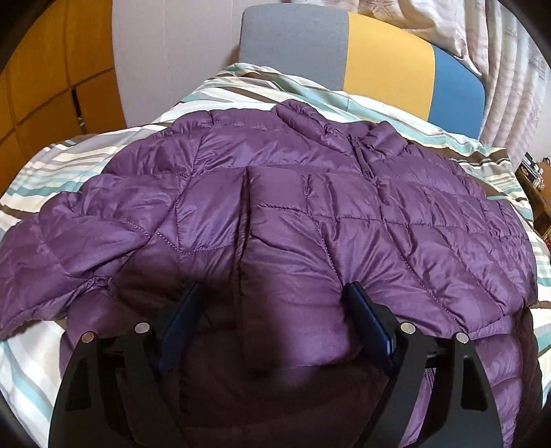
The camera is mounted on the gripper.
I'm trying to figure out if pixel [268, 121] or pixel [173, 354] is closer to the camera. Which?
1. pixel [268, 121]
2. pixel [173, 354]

2

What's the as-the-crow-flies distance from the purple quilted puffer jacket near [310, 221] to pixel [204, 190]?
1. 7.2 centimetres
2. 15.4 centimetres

1

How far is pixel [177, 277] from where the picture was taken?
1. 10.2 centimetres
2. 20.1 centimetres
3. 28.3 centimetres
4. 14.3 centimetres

1

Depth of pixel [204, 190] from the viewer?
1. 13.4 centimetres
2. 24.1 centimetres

1

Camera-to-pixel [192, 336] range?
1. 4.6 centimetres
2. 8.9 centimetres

2

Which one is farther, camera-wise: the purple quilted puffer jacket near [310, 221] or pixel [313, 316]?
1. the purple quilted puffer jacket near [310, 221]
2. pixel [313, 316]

1

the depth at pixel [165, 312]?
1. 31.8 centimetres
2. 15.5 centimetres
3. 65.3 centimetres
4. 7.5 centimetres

4

